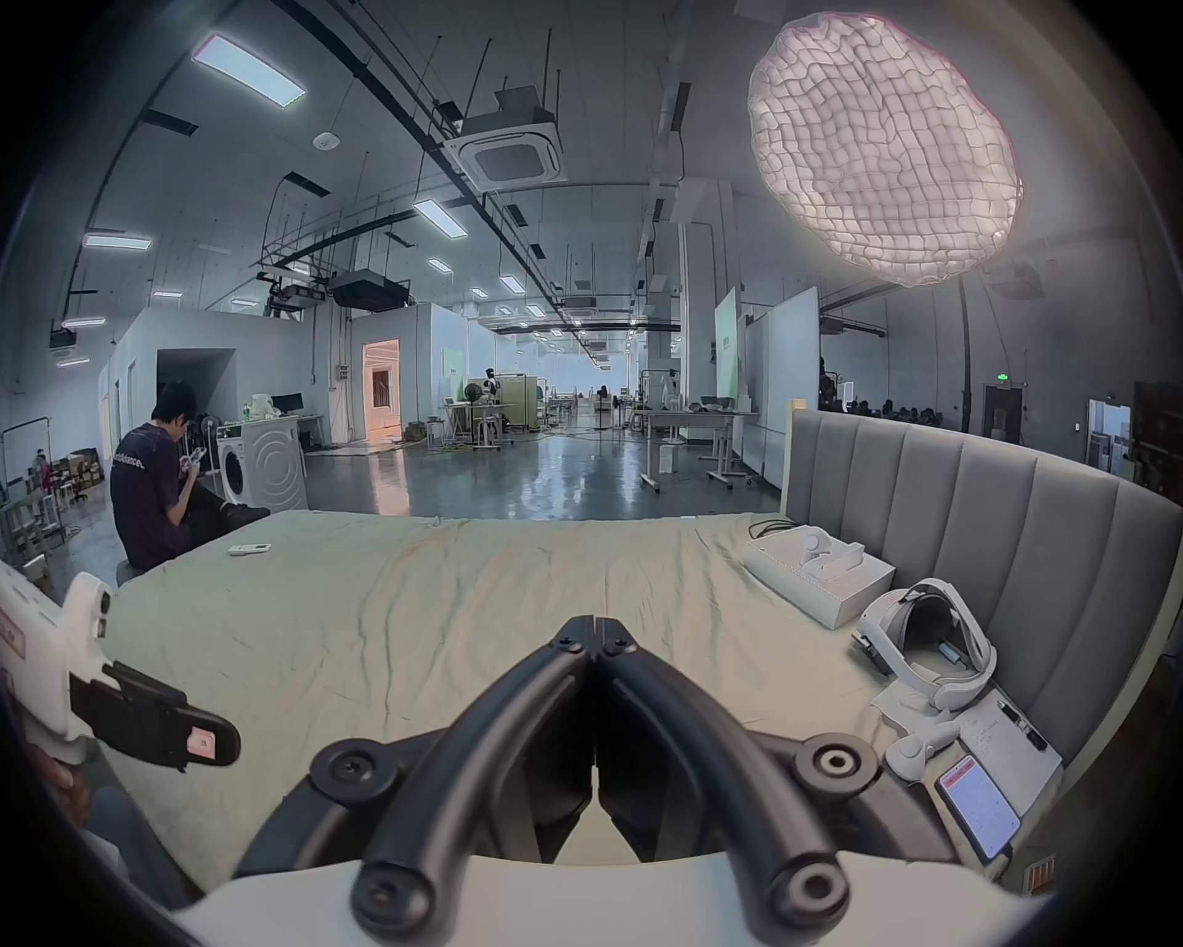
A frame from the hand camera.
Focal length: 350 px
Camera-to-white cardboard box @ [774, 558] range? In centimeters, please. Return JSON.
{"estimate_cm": 64.8}
